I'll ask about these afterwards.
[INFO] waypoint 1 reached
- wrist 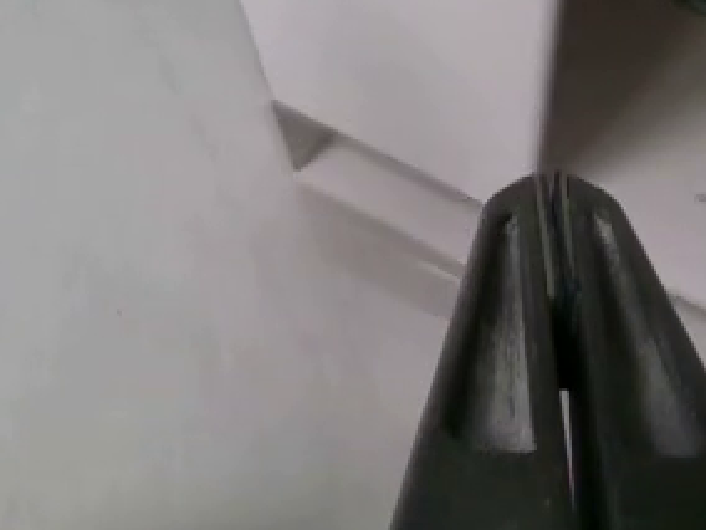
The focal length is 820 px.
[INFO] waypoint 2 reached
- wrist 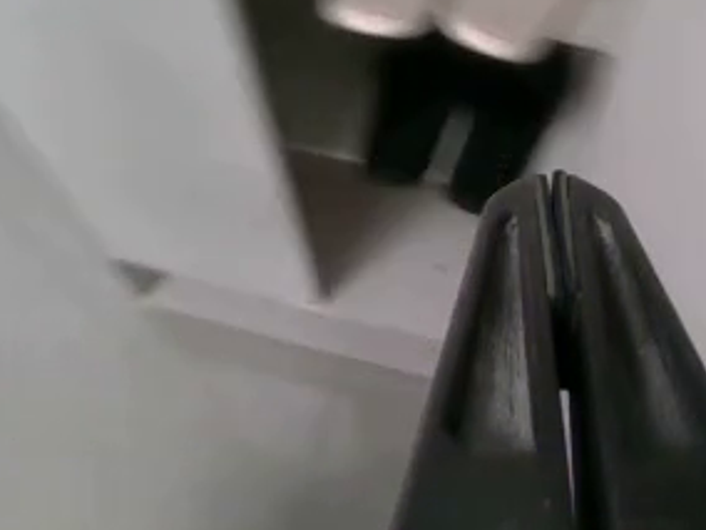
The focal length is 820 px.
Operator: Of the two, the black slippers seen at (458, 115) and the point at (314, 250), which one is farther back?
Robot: The point at (314, 250)
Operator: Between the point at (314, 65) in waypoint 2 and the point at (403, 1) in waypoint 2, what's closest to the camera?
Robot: The point at (403, 1) in waypoint 2
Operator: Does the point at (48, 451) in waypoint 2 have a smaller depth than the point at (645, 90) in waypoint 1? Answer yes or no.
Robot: No
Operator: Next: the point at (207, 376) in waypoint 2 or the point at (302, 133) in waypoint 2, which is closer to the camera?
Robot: The point at (302, 133) in waypoint 2
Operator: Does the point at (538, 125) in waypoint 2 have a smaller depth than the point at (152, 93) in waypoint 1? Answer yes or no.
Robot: Yes
